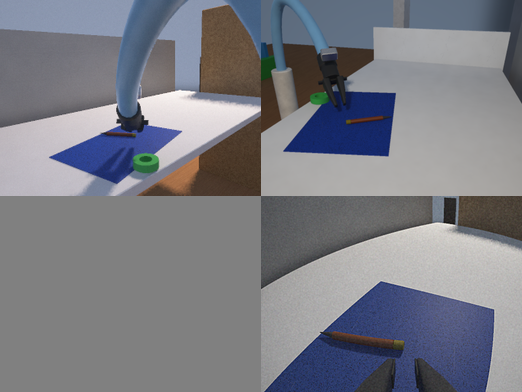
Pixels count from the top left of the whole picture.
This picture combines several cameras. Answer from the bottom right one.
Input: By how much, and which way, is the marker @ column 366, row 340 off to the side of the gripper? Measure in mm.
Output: Left: 51 mm
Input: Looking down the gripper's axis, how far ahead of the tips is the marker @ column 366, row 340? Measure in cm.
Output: 5.8 cm
